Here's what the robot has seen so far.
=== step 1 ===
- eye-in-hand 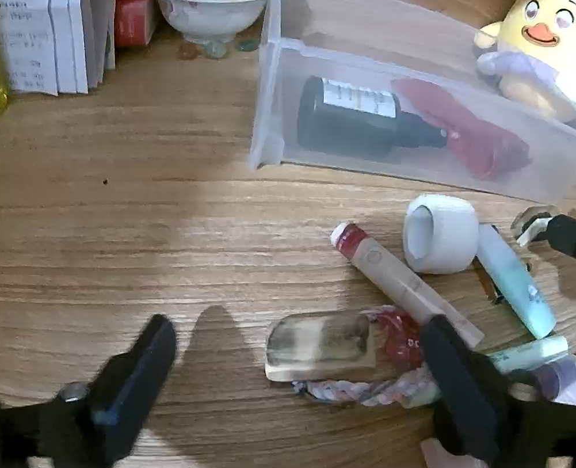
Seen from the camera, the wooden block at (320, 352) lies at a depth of 11.6 centimetres.
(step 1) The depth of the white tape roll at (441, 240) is 14.8 centimetres.
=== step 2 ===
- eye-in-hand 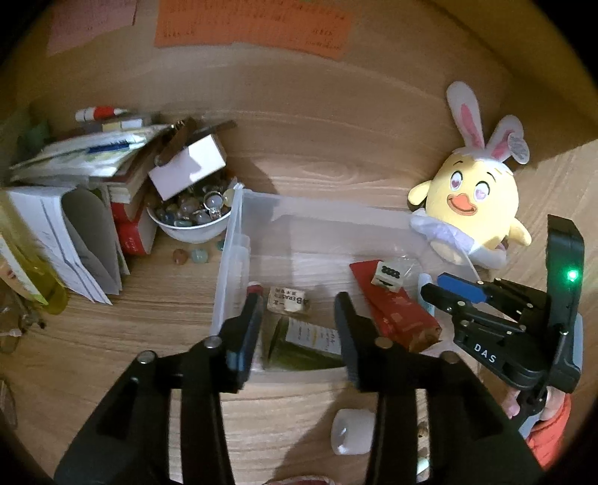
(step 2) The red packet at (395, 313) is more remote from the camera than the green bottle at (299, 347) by 6.0 centimetres.
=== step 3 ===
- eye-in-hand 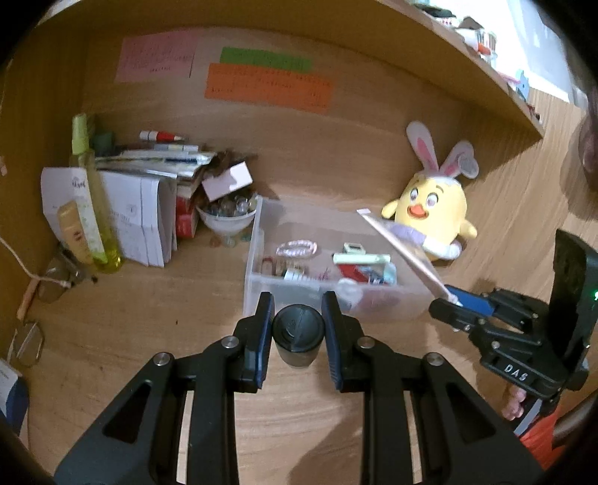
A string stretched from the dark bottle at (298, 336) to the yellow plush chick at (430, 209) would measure 37.3 centimetres.
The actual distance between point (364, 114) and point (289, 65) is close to 16.0 centimetres.
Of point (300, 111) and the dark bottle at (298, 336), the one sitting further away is point (300, 111).
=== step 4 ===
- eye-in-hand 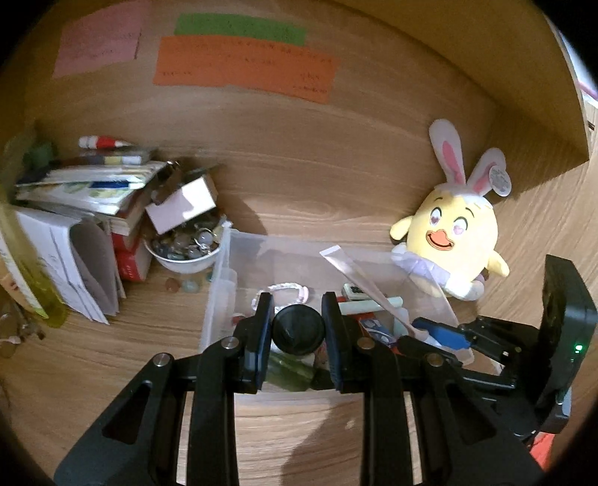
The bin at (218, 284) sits 18.1 centimetres from the camera.
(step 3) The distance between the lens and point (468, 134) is 36.5 centimetres.
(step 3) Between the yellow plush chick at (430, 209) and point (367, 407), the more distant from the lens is the yellow plush chick at (430, 209).
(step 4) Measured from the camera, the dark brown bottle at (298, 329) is 10.1 centimetres away.
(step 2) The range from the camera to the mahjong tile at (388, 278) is 23.6 centimetres.
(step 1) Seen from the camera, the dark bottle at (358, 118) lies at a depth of 17.3 centimetres.
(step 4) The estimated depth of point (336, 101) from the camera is 24.1 centimetres.
